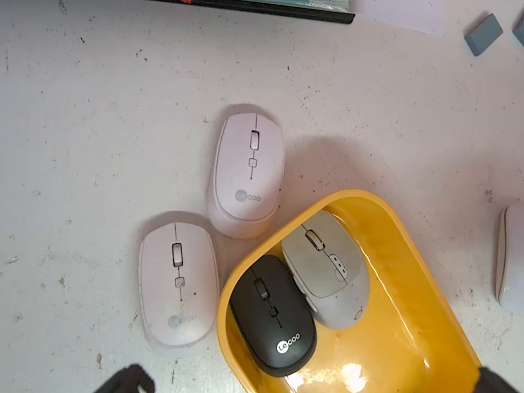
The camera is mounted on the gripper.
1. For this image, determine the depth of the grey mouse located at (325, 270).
294 mm
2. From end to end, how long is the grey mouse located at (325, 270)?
91 mm
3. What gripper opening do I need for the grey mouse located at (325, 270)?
60 mm
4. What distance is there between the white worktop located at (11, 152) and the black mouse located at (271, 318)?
228 mm
